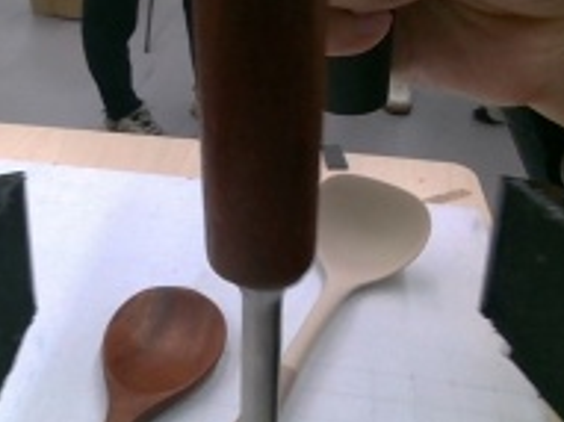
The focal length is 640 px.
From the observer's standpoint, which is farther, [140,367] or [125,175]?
[125,175]

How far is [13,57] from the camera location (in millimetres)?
2319

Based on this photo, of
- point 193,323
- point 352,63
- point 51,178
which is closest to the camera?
point 352,63

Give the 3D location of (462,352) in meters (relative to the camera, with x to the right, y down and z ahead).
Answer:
(0.111, 0.089, 0.427)

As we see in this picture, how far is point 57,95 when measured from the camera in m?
2.085

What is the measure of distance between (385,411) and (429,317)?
0.293 ft

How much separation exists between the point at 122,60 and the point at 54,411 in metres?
1.485

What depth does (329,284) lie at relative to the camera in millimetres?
453

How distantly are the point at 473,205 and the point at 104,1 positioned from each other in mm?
1279

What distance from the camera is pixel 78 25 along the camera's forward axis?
2.655 metres

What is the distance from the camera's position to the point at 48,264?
1.502 feet

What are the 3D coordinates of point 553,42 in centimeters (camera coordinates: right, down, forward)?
(8.3, -5.3, 20.9)

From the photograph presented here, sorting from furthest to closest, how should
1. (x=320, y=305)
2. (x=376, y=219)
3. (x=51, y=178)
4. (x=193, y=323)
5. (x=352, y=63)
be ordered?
(x=51, y=178)
(x=376, y=219)
(x=320, y=305)
(x=193, y=323)
(x=352, y=63)

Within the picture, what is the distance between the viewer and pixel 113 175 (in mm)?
560

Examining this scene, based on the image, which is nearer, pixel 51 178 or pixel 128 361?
pixel 128 361

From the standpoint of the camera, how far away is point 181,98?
7.203 ft

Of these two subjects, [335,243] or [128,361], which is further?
[335,243]

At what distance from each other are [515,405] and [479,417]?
0.025 meters

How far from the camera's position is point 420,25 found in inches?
8.50

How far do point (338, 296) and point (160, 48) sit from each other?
228.2 centimetres

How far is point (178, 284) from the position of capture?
1.487ft

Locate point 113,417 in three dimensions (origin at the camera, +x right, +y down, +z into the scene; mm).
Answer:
(-91, 112, 342)

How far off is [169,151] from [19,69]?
1882 mm
